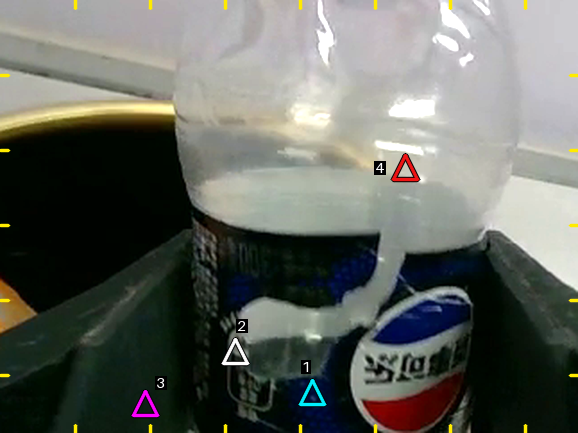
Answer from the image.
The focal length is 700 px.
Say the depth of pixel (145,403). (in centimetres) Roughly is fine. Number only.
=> 11
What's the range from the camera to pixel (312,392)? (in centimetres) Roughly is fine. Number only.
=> 11
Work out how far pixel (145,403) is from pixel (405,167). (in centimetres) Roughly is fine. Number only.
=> 5
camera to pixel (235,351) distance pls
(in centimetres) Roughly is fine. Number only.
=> 12
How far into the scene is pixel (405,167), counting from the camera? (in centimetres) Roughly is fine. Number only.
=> 11
